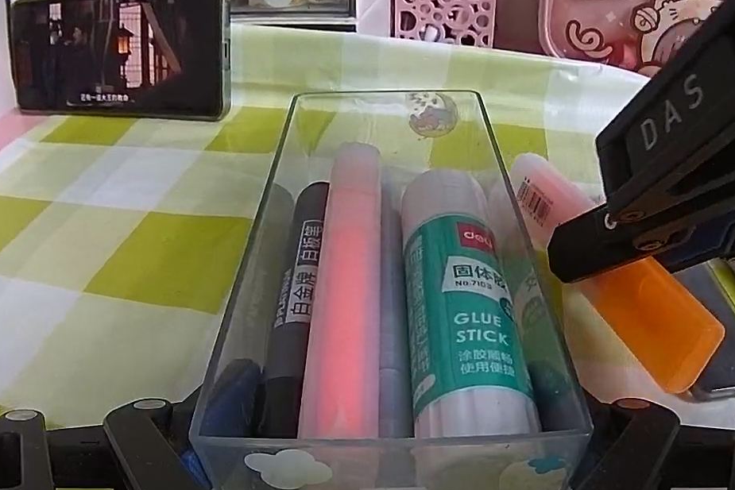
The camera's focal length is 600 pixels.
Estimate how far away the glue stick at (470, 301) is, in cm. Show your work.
True size ≈ 2.7 cm
Edges: (406, 306), (512, 299)
Size in the image = √((512 - 406)² + (306 - 299)²) = 106 px
Depth = focal length · true size / size in the image = 600 · 2.7 / 106 = 15.3 cm
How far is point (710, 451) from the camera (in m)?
0.083
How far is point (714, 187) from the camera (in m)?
0.110
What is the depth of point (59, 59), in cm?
31.2
